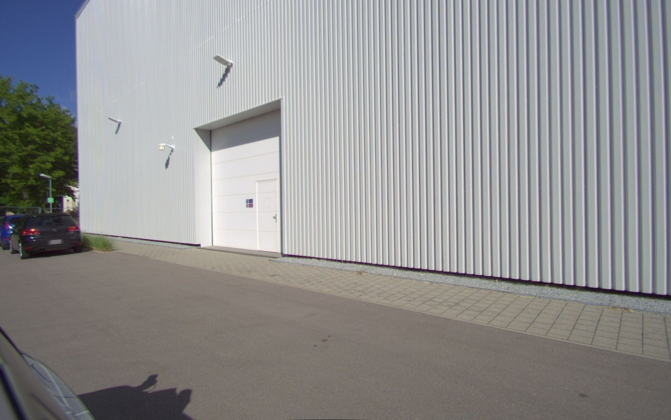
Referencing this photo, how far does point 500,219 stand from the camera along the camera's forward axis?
591 centimetres

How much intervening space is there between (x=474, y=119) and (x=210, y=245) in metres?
10.6

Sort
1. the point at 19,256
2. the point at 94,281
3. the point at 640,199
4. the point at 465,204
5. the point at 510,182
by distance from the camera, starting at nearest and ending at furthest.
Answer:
the point at 640,199 < the point at 510,182 < the point at 465,204 < the point at 94,281 < the point at 19,256

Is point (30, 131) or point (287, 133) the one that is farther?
point (30, 131)

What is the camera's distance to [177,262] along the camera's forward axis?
966cm

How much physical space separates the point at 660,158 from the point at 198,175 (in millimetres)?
12634

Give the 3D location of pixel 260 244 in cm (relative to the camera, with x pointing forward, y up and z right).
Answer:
(1143, -114, -230)

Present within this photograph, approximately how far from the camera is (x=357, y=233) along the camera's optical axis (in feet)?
26.1

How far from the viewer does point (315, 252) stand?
886 centimetres

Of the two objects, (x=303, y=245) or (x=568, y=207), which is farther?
(x=303, y=245)

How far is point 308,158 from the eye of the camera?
29.5 ft

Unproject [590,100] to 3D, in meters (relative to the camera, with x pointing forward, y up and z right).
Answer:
(5.06, 1.52, 3.78)

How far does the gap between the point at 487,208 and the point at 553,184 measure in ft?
3.43

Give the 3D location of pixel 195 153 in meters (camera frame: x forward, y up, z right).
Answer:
(13.04, 2.00, -5.04)

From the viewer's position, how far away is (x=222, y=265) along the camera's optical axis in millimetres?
8878

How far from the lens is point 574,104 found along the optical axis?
521cm

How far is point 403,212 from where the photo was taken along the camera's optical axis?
23.4 ft

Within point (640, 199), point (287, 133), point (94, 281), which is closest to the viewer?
point (640, 199)

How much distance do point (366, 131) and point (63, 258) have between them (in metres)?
11.0

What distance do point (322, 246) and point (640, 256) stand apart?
19.4 feet

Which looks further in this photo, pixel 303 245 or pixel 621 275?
pixel 303 245

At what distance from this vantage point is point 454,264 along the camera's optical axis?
254 inches

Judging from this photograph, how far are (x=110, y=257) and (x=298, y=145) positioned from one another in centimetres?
727
